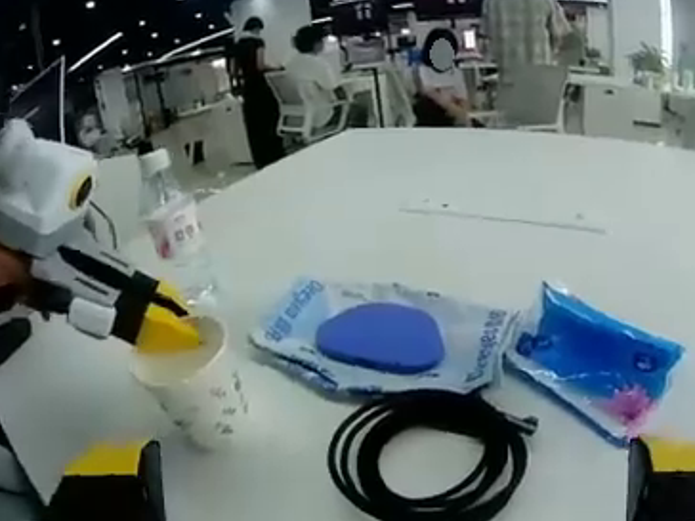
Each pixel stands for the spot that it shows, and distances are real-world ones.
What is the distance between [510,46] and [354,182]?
7.049ft

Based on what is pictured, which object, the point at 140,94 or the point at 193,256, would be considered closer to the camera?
the point at 193,256

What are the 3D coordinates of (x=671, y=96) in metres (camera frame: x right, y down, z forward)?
(2.398, -1.294, 2.132)

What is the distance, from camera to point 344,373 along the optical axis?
12.20 inches

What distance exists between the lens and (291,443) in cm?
26.0

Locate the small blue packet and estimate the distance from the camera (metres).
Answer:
(600, 363), 0.243 metres

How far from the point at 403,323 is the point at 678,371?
0.239m

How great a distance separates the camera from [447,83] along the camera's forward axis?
2.410 meters

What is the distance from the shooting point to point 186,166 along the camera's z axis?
16.062 feet

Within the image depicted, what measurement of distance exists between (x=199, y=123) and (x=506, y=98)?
12.923 ft

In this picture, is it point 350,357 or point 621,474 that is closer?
point 621,474

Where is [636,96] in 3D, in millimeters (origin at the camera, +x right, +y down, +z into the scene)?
(2133, -1280, 2279)

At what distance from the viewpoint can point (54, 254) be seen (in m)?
0.216

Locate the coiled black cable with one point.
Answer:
(428, 462)

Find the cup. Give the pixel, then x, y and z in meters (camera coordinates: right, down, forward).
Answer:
(199, 382), at (-0.092, 0.074, 0.229)

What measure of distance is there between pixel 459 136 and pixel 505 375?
820 mm

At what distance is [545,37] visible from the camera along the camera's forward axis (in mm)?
2061

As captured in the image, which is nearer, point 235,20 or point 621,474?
point 621,474

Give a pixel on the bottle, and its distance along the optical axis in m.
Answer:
(174, 233), 0.406 m

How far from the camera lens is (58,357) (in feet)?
1.290

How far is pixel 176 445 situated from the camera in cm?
26.8
